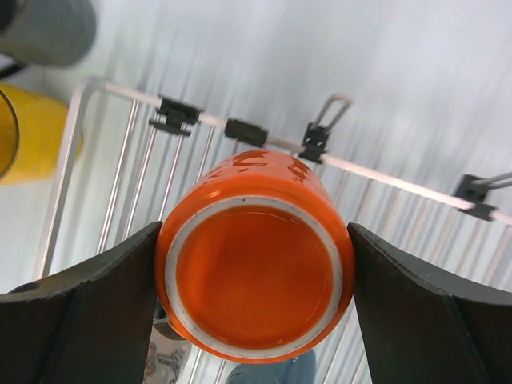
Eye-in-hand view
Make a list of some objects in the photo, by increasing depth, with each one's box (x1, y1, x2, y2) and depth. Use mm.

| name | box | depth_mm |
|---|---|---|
| yellow mug | [0, 84, 68, 185] | 244 |
| gray cup | [0, 0, 96, 66] | 251 |
| metal wire dish rack | [34, 78, 512, 384] | 310 |

